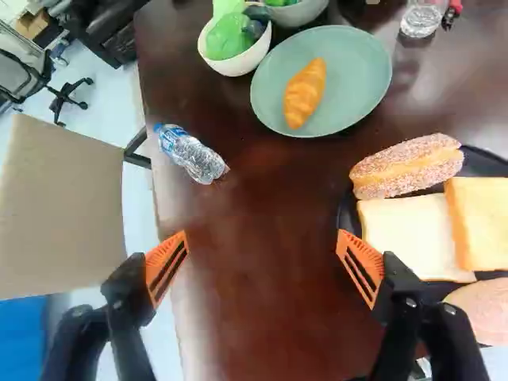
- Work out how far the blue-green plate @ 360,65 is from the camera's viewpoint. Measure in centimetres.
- 34.2 centimetres
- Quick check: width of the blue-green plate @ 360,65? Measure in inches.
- 10.0 inches
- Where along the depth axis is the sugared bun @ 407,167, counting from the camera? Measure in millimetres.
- 221 millimetres
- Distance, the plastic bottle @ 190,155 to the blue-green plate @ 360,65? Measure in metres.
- 0.350 metres
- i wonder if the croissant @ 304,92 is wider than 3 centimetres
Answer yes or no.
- Yes
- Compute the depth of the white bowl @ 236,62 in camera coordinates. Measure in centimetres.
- 38.0 centimetres
